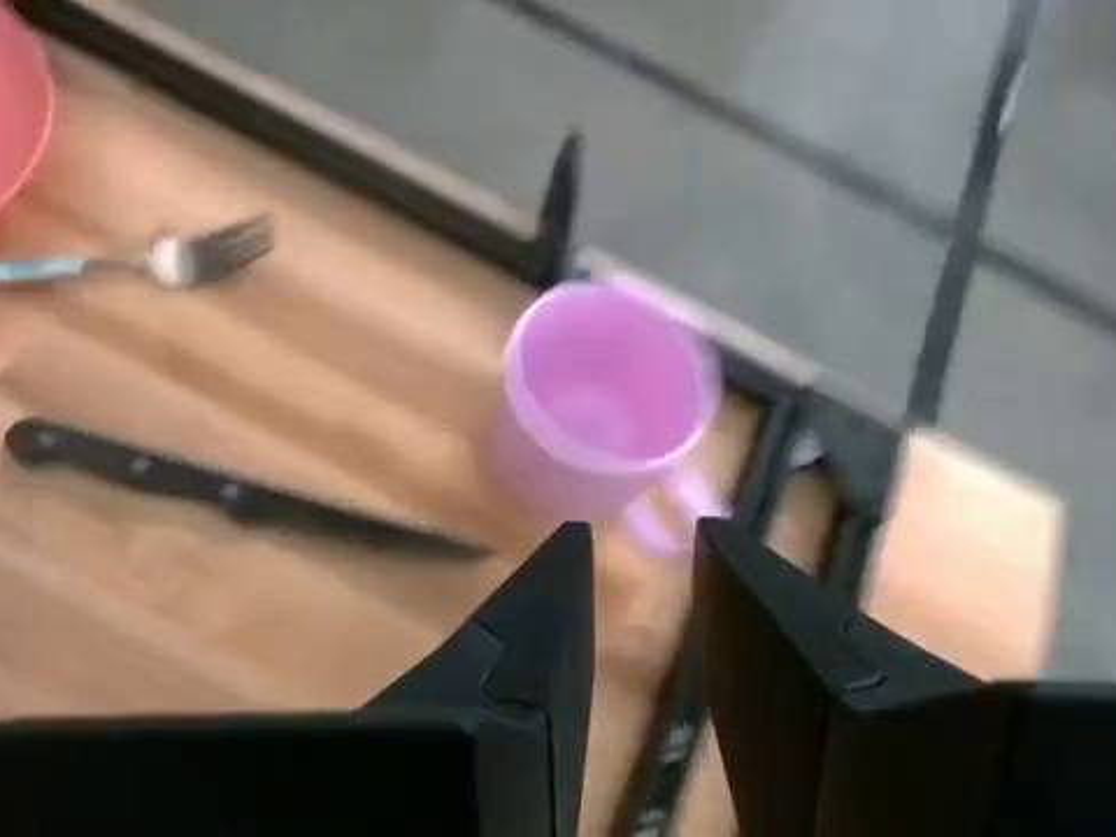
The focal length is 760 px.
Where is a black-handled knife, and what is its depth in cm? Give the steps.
Pixel: (45, 442)
Edge pixels: (8, 435), (455, 555)
Size in the image = √((455 − 8)² + (555 − 435)²) = 463 px
Real size ≈ 20.0 cm
Depth = focal length × real size ÷ size in the image = 760 × 20.0 ÷ 463 = 32.8 cm
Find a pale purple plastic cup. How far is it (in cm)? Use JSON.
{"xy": [612, 387], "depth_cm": 38.6}
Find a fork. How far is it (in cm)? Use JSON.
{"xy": [184, 263], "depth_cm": 37.6}
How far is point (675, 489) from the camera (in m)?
0.395
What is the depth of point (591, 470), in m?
0.300
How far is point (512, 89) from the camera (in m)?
1.657
